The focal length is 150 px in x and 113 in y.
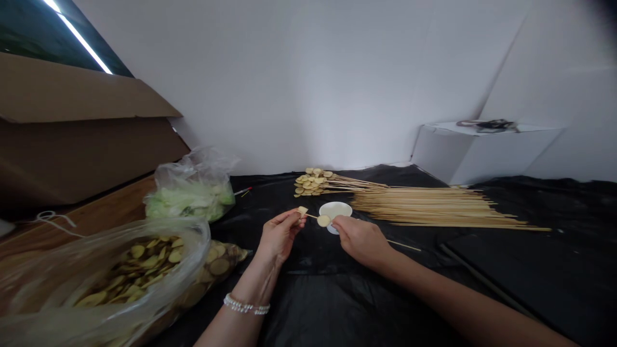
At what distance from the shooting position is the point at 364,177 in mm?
600

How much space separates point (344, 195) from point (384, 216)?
15.1 centimetres

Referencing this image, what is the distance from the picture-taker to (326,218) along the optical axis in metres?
0.307

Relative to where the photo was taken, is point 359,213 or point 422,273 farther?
point 359,213

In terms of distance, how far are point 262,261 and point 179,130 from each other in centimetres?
67.0

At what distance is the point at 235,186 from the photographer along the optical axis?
0.659m

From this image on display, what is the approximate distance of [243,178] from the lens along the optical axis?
2.385ft

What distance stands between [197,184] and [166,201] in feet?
0.261

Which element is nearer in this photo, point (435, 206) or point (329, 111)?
point (435, 206)

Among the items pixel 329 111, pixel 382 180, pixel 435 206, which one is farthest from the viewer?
pixel 329 111

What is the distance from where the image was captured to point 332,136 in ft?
2.263

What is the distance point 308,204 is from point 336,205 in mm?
145

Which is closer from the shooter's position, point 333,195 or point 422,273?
point 422,273

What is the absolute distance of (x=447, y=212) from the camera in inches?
14.88

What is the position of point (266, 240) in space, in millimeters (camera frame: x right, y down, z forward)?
(-82, 147, 259)

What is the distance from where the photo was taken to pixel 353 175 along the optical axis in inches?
24.81

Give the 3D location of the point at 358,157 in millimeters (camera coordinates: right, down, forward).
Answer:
(211, -112, 710)

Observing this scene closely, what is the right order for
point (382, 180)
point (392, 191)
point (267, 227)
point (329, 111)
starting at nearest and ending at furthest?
1. point (267, 227)
2. point (392, 191)
3. point (382, 180)
4. point (329, 111)

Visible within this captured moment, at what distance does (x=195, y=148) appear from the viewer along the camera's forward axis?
407 millimetres

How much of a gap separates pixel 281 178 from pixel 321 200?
0.291m

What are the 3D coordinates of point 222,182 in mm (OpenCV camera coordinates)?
(-274, 26, 448)

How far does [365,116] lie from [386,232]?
60.5 centimetres

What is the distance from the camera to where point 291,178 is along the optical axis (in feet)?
2.325
